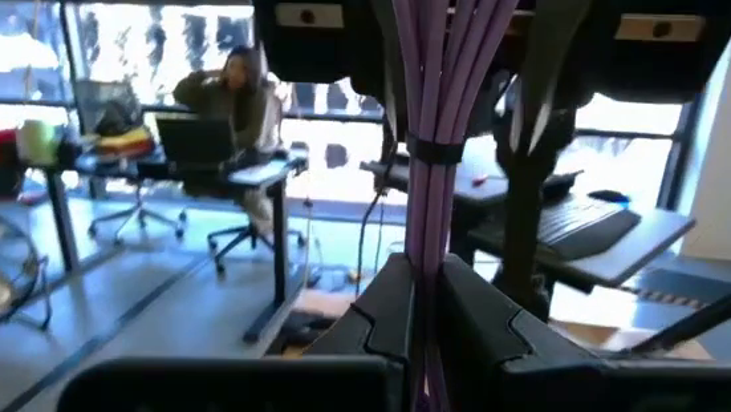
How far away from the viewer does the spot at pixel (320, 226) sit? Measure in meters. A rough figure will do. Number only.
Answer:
3.4
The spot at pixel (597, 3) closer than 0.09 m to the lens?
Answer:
nope
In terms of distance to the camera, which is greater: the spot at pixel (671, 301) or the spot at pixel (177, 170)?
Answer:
spot at pixel (671, 301)
